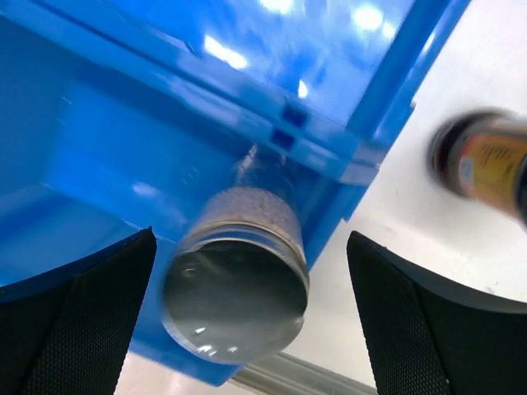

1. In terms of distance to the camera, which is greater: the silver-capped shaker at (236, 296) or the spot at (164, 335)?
The spot at (164, 335) is more distant.
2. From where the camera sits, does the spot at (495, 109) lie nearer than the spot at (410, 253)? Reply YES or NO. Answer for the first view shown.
YES.
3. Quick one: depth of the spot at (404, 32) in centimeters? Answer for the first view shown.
It's about 21.4cm away.
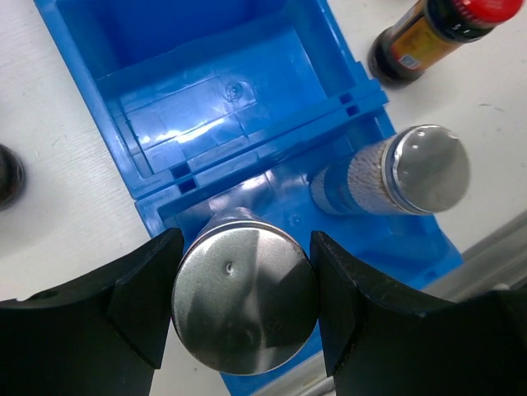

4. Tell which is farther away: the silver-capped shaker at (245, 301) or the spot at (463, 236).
Looks like the spot at (463, 236).
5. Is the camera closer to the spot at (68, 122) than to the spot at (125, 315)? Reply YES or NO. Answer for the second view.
NO.
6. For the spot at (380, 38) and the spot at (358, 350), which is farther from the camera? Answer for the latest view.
Looks like the spot at (380, 38).
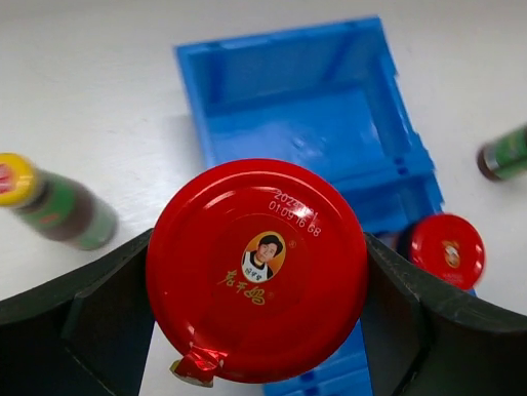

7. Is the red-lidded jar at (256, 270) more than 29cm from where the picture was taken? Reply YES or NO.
NO.
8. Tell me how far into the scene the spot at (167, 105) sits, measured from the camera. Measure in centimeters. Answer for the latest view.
Roughly 46.0cm from the viewpoint.
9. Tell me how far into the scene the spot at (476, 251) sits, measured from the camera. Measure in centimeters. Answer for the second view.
Depth: 38.3cm.
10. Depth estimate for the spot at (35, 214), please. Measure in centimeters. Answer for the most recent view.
27.1cm from the camera.
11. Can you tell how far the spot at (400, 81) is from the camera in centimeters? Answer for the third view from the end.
I'd estimate 19.0cm.
